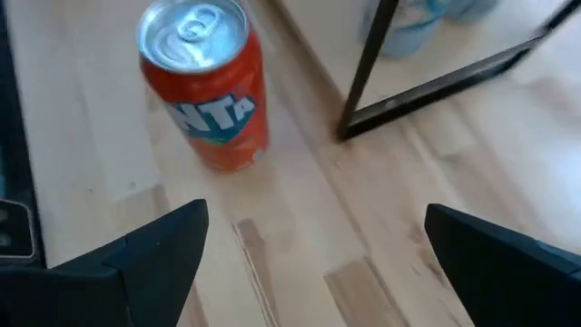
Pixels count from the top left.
**Which direction, left or right, aligns the end effector with the red strawberry Fanta can?**
Left

**How far away is the dark upright strip from the hand's fingertips? A rough figure will do.**
About 4 inches

**How far forward, along the gripper's axis, is the red strawberry Fanta can from the tips of the jaws? A rough figure will do.**
About 2 inches

**how about the red strawberry Fanta can, up or down from the gripper's centerline in the gripper cam?**
Up

